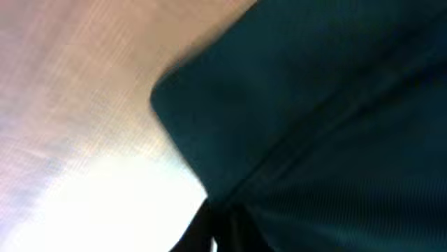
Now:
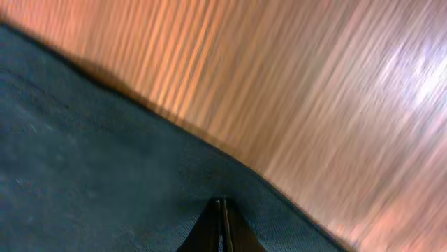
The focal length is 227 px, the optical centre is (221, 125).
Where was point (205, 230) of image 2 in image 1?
on the gripper
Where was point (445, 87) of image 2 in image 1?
out of view
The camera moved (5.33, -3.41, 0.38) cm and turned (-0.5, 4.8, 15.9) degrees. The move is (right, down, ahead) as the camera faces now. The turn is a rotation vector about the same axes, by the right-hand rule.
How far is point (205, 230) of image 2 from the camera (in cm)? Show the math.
In image 1: it moves with the camera, so can't triangulate
Depth by eye ≈ 6.4 cm
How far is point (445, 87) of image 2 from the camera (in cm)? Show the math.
In image 1: out of view, so can't triangulate
Depth by eye ≈ 7.8 cm
